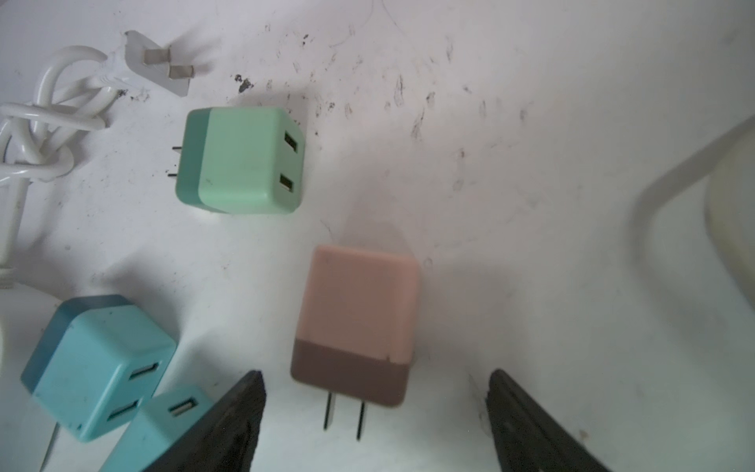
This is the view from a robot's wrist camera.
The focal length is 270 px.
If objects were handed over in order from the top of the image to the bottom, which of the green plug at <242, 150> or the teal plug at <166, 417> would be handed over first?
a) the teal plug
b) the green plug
b

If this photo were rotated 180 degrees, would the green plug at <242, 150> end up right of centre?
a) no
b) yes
b

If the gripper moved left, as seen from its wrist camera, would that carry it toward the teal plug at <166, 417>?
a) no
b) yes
b

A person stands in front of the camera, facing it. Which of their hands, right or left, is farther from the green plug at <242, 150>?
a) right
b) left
b

